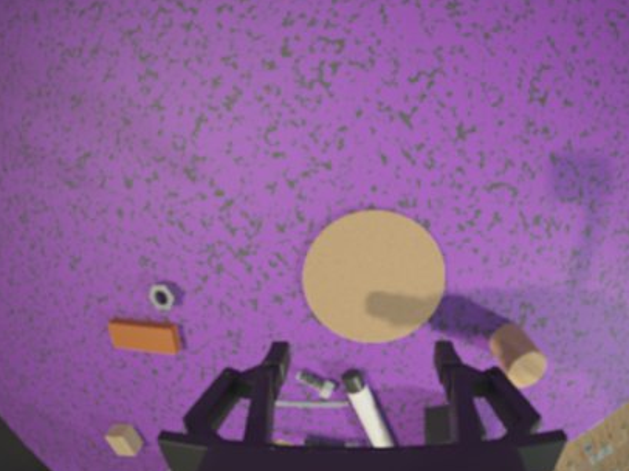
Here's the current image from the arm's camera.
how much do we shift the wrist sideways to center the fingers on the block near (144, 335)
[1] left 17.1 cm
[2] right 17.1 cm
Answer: 1
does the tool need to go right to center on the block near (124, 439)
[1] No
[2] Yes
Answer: 1
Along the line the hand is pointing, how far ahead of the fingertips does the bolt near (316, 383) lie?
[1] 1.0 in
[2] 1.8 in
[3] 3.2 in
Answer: 3
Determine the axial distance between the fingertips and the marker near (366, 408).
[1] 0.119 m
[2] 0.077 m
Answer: 2
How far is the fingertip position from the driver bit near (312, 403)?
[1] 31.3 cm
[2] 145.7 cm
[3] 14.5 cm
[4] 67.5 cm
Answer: 3
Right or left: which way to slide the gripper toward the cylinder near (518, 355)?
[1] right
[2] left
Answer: 1
